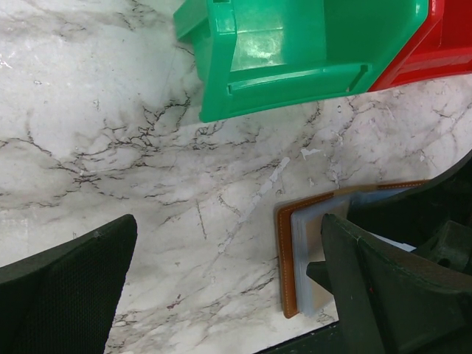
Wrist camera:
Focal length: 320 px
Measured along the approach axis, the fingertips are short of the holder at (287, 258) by 37 mm.
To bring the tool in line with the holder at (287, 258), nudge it right.
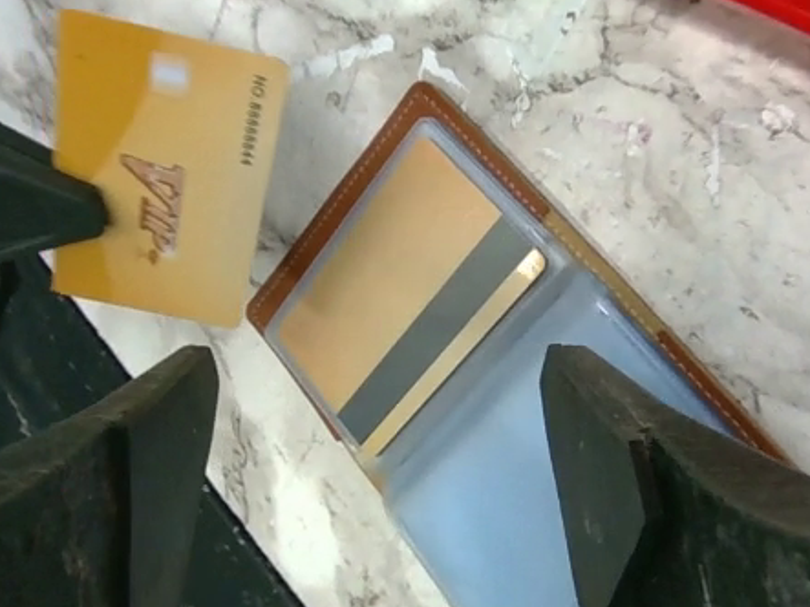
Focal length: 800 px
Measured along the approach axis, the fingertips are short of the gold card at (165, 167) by 67 mm.
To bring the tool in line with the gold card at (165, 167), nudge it left.
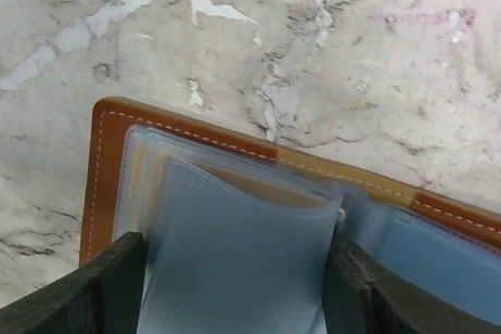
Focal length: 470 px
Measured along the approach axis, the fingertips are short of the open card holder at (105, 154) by 26 mm.
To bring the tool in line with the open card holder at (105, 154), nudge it left.
